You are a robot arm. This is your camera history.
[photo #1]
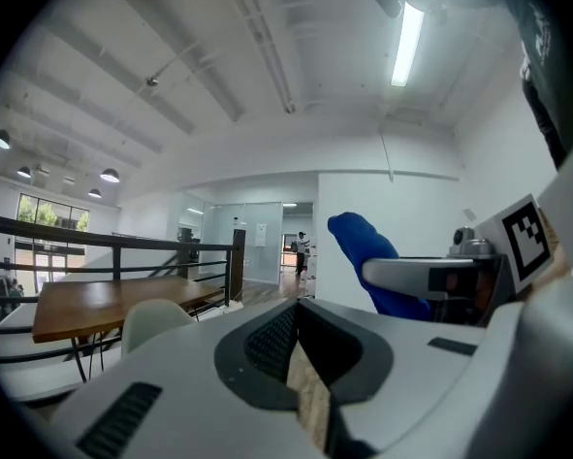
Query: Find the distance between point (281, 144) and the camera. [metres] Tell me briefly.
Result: Somewhere near 2.17 m.
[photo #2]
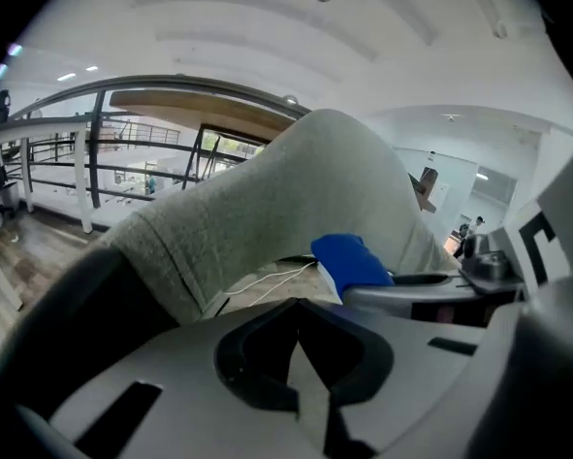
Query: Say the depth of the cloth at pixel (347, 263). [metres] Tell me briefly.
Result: About 0.12 m.
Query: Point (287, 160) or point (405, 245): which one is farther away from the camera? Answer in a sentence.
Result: Point (405, 245) is farther.
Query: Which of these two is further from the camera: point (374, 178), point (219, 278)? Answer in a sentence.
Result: I'd go with point (374, 178).
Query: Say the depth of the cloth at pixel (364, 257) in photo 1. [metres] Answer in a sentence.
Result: The camera is 0.13 m from the cloth at pixel (364, 257) in photo 1.
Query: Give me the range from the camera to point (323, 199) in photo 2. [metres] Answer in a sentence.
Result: It's 0.22 m away.
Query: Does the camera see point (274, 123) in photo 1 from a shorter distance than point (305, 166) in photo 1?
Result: no
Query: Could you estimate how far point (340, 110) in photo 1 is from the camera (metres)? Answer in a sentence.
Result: The depth is 1.97 m.
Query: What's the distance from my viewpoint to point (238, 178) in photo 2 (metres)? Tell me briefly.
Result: 0.11 m from the camera.
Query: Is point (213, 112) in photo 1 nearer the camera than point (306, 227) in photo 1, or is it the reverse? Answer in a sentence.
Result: Point (213, 112) in photo 1 is nearer.
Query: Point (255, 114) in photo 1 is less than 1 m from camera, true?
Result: no
